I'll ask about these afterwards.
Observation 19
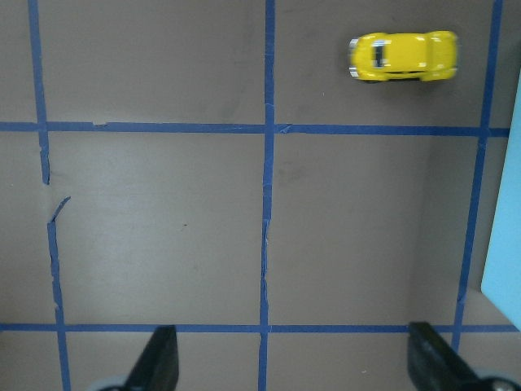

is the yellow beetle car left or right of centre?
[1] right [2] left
[1]

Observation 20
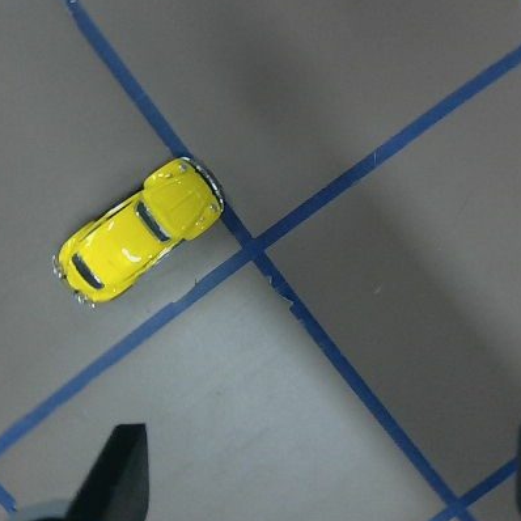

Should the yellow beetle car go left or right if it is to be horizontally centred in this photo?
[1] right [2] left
[1]

